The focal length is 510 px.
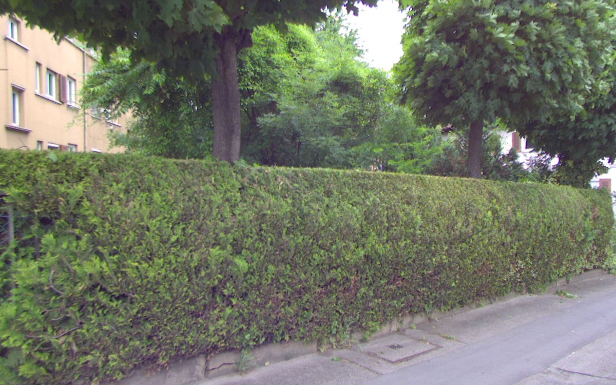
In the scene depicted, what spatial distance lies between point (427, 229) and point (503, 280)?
7.00ft

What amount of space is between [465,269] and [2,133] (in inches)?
642

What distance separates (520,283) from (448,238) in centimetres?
234

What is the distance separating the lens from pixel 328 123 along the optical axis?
1096 cm

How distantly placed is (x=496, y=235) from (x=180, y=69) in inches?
175

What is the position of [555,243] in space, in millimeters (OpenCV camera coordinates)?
(3786, 754, 7950)

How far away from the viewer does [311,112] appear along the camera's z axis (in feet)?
40.7

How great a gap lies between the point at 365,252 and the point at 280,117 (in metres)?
6.66

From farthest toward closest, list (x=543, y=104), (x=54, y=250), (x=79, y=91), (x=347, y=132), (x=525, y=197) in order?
(x=347, y=132) → (x=79, y=91) → (x=525, y=197) → (x=543, y=104) → (x=54, y=250)

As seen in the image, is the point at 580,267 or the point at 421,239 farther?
the point at 580,267

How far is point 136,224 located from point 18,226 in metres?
0.67

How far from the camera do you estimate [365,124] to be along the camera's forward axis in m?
12.8

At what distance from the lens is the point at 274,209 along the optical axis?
403 centimetres

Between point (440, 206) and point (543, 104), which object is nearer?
point (440, 206)

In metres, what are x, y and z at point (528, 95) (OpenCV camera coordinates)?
(2.90, -1.22, 6.85)

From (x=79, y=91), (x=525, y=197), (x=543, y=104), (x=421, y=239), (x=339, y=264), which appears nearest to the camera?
(x=339, y=264)

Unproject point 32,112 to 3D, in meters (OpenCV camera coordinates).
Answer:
(-10.43, -2.90, 18.93)

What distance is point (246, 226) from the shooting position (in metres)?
3.84

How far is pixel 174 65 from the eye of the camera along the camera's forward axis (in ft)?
13.3

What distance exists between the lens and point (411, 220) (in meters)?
5.30

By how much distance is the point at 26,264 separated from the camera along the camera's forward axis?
2.83 metres

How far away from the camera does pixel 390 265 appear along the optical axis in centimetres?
513

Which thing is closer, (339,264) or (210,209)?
(210,209)
